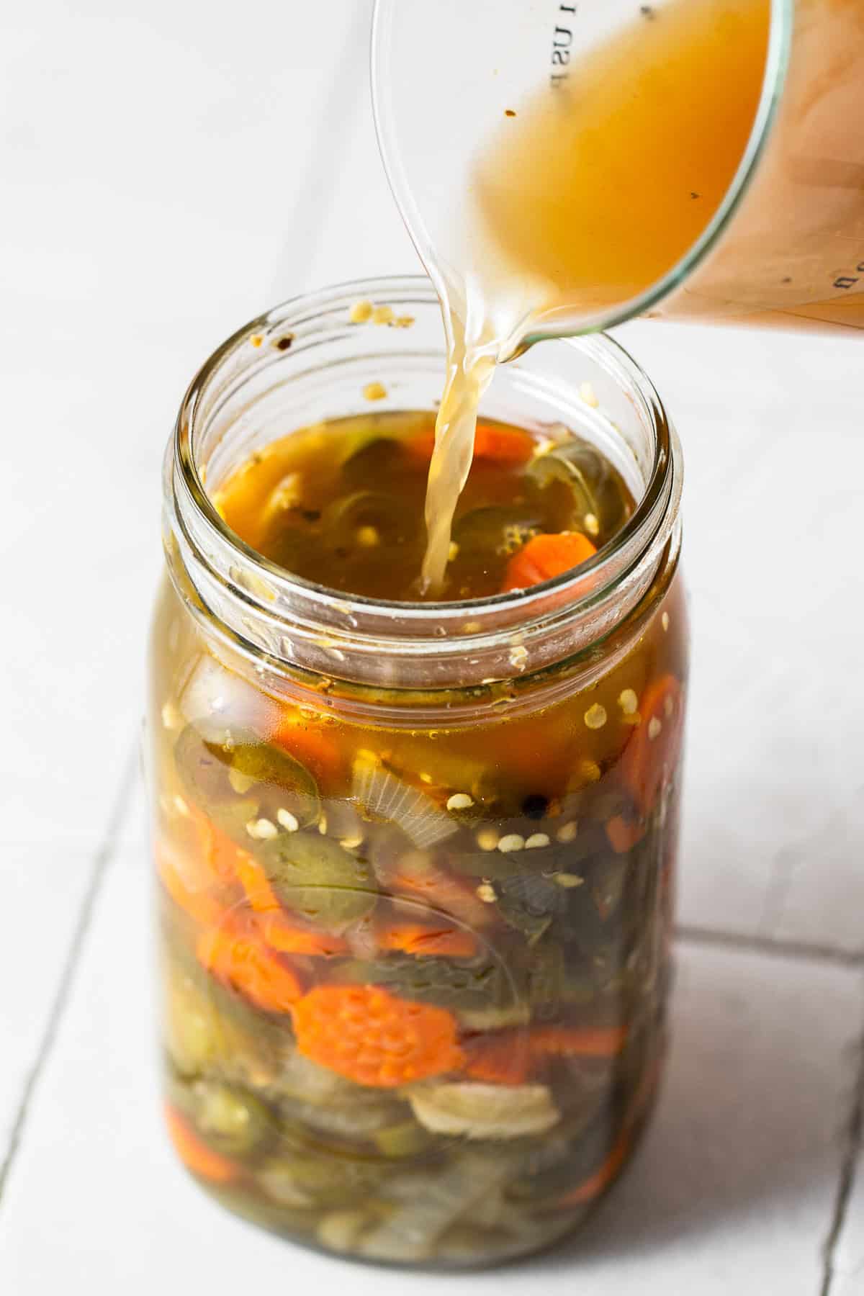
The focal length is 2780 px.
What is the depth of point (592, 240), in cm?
44.9
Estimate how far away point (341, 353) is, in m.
0.523
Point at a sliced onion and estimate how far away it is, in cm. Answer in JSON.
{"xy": [484, 1109], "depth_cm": 52.3}
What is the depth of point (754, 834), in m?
0.632
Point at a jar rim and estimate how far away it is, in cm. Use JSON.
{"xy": [403, 613], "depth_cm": 45.1}
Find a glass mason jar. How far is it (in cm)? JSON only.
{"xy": [413, 822], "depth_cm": 47.2}
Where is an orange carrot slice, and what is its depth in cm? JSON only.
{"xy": [376, 1035], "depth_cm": 50.5}
